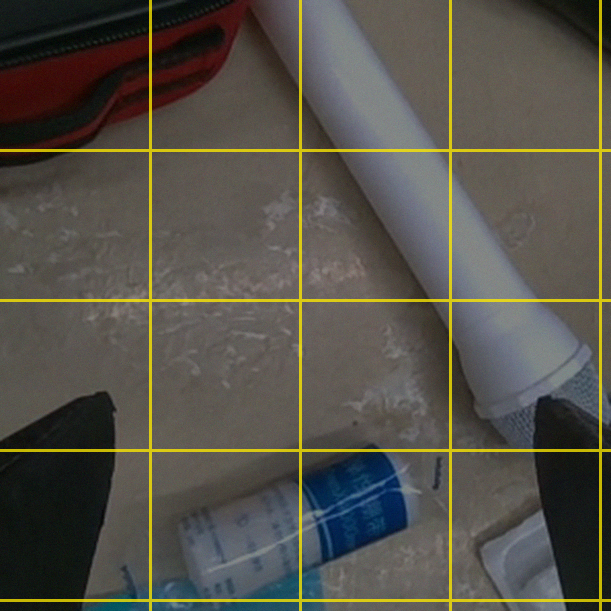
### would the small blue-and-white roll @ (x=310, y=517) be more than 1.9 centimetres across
yes

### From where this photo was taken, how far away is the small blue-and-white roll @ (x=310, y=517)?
around 26.8 centimetres

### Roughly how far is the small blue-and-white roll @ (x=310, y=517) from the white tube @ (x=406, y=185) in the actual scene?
around 12.2 centimetres

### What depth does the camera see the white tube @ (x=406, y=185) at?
around 29.4 centimetres

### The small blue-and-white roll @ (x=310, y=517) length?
around 8.0 centimetres

